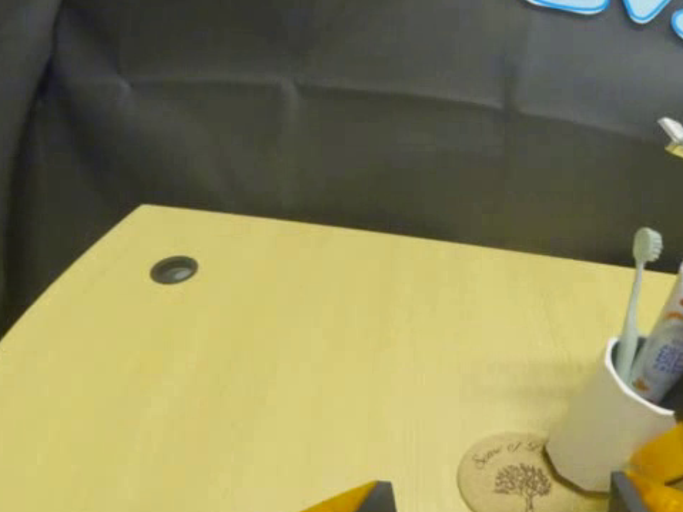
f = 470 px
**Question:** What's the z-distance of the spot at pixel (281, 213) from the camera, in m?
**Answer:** Estimated at 0.827 metres.

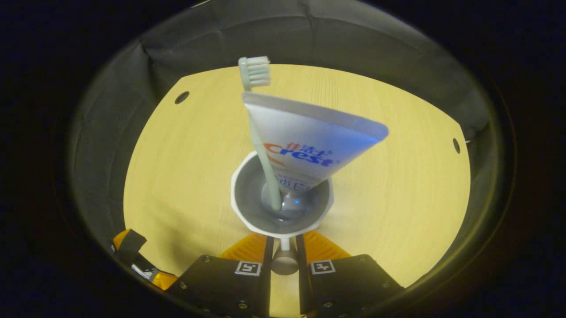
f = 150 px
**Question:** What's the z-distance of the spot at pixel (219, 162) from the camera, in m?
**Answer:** Estimated at 0.222 metres.

